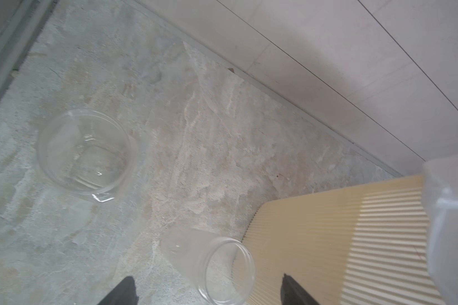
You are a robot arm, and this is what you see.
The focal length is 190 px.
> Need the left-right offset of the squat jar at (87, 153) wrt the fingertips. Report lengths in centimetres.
18.0 cm to the left, approximately.
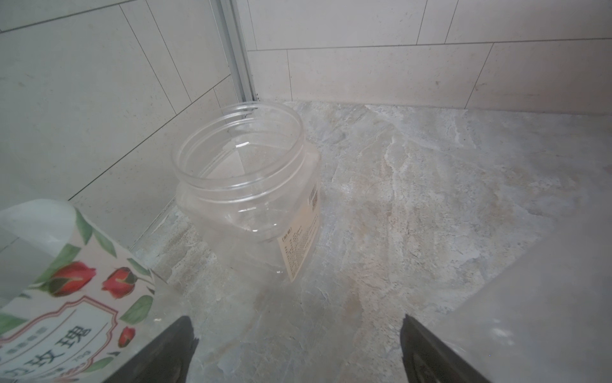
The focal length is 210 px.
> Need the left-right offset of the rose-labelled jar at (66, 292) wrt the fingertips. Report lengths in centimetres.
9.7 cm to the left, approximately.
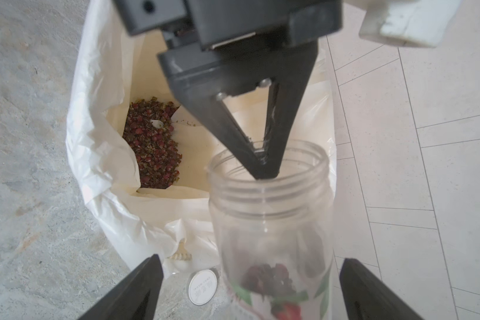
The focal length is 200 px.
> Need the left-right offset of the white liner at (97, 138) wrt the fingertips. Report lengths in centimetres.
8.5 cm to the left, approximately.
